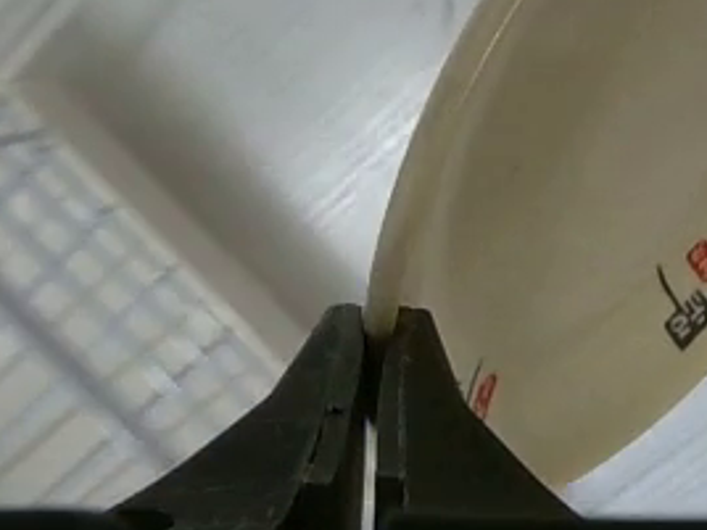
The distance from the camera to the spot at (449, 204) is 15.7 cm.
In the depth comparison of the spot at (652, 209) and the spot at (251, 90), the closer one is the spot at (652, 209).
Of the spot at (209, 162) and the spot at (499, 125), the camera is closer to the spot at (499, 125).
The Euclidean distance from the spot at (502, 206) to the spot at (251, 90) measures 21.7 cm.
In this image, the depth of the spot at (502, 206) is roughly 17.2 cm.
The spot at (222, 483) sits 8.5 cm from the camera.
